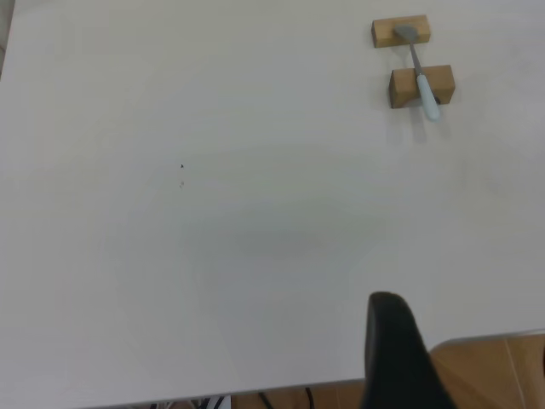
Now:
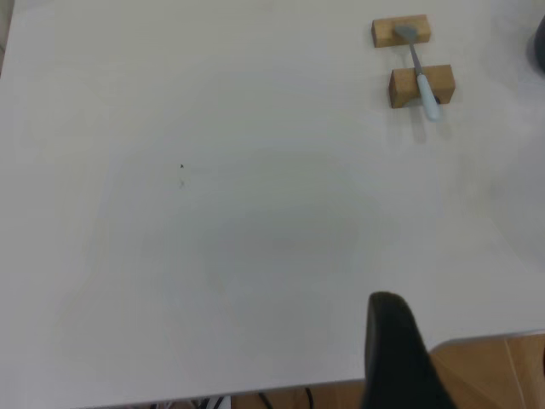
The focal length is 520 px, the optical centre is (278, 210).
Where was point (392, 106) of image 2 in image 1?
[392, 106]
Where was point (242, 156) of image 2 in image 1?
[242, 156]
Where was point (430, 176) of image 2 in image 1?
[430, 176]
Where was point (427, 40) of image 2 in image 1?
[427, 40]
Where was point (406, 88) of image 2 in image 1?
[406, 88]
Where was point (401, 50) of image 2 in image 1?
[401, 50]
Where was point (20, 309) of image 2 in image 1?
[20, 309]
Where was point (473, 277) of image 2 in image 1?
[473, 277]
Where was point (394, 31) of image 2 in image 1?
[394, 31]
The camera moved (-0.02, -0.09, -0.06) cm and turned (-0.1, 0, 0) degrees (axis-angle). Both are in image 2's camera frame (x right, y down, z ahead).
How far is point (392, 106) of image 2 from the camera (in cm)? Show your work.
Same point in image 1: (392, 106)
Lens distortion: small
With the camera's turn undone = (392, 106) rotated by (0.1, 0, 0) degrees = (392, 105)
Shift in y = 105 - 106 = -1 px, too small to triangulate
Estimated depth ≈ 56.2 cm
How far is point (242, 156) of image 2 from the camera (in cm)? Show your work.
Same point in image 1: (242, 156)
Lens distortion: small
With the camera's turn undone = (242, 156) rotated by (0.1, 0, 0) degrees = (242, 155)
Shift in y = 155 - 156 = -1 px, too small to triangulate
Estimated depth ≈ 55.5 cm
